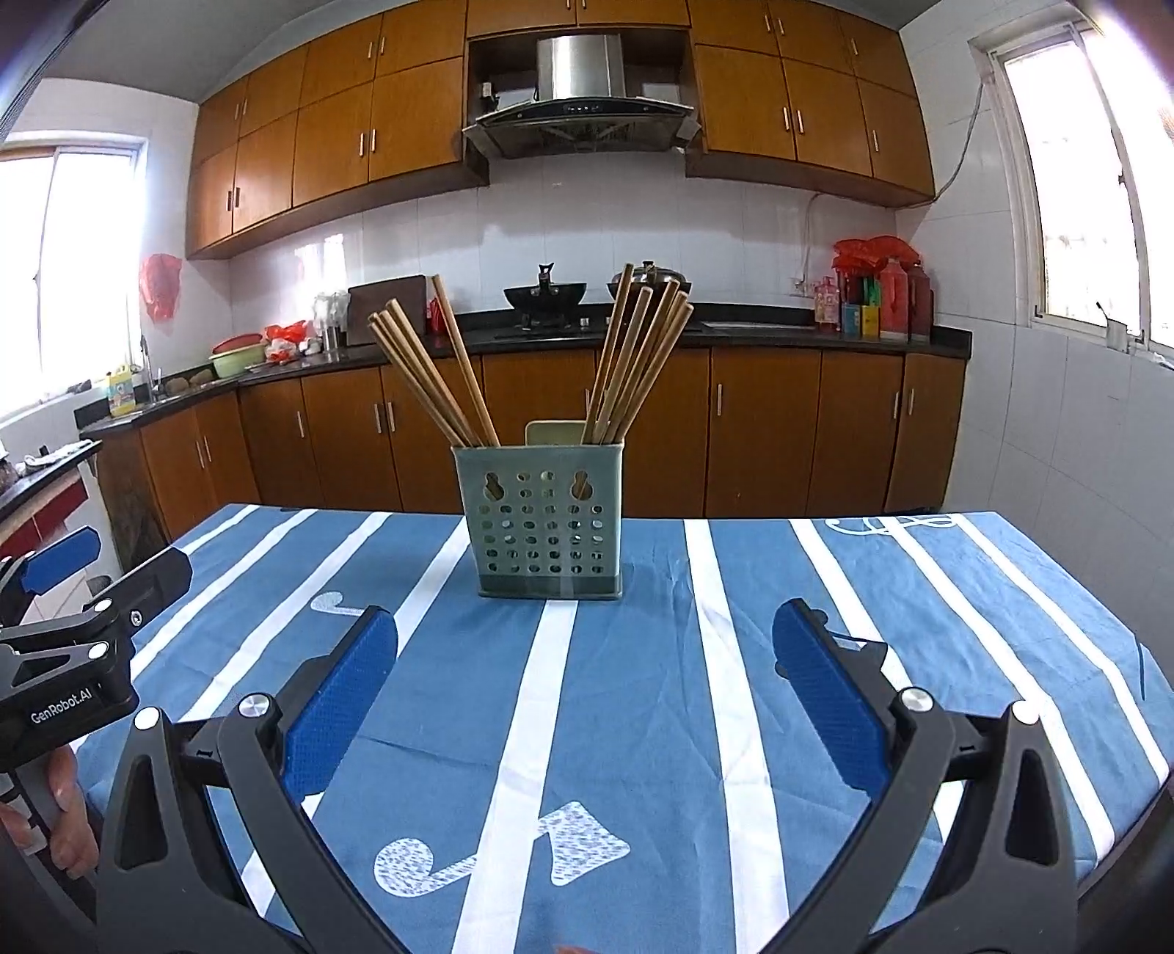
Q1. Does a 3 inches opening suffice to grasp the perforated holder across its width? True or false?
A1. False.

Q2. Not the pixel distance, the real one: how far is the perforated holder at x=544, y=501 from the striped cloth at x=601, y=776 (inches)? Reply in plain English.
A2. Just about 8.1 inches.

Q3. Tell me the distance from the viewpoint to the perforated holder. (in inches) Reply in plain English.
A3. Somewhere near 13.9 inches.

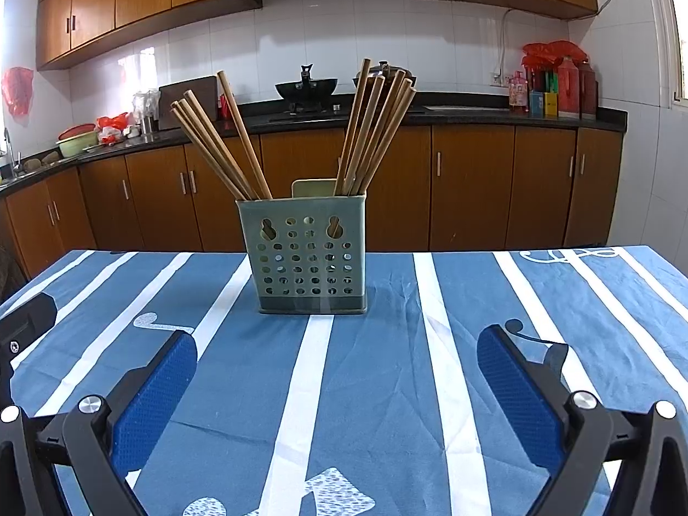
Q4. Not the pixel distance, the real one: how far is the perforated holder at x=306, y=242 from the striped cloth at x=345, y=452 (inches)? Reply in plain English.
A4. Just about 8.2 inches.

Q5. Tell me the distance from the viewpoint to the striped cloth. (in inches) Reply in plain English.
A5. Somewhere near 8.5 inches.

